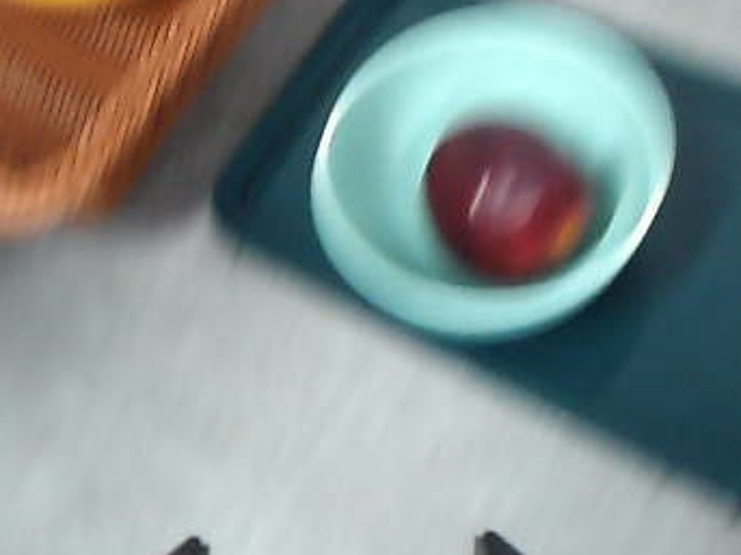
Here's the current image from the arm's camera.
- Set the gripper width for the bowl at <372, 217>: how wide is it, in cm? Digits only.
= 12.1
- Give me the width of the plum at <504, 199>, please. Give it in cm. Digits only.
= 6.1
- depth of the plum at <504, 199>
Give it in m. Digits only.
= 0.337
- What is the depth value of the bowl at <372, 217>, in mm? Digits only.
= 364
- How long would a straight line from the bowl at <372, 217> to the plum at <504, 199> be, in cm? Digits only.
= 5.2
